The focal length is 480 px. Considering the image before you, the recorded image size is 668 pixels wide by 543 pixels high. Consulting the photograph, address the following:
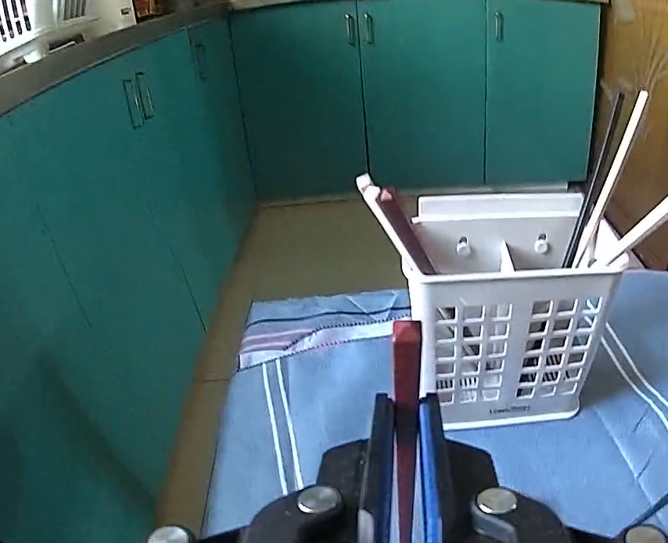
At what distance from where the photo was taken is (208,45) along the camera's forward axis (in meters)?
1.234

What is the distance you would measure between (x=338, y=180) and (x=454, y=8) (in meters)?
0.733

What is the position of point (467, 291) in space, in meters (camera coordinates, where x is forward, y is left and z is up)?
(0.279, -0.079, -0.012)

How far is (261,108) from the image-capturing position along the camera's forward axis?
157.6cm

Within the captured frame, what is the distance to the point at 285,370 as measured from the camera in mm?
436

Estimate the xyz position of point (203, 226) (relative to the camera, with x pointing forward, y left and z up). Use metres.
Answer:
(1.221, 0.341, 0.117)

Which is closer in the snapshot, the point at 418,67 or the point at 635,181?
the point at 635,181

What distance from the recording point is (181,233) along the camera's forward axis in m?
1.079

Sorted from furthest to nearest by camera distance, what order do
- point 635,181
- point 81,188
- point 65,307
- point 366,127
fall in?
point 366,127 → point 635,181 → point 81,188 → point 65,307

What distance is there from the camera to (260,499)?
1.087ft

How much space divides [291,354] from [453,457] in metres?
0.365

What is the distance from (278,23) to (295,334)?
1280 millimetres

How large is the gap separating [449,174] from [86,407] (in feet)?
4.698

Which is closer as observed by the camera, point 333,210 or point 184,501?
point 184,501

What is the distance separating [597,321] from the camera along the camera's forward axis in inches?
11.30

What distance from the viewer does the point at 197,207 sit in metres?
1.184

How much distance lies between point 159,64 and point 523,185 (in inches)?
53.21

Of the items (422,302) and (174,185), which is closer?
(422,302)

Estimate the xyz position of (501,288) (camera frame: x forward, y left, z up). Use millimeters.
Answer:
(274, -100, -10)

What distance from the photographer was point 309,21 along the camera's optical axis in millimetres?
1407

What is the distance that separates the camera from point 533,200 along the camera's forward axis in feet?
1.041

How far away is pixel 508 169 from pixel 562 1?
26.06 inches

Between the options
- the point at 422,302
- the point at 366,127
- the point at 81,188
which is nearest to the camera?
the point at 422,302
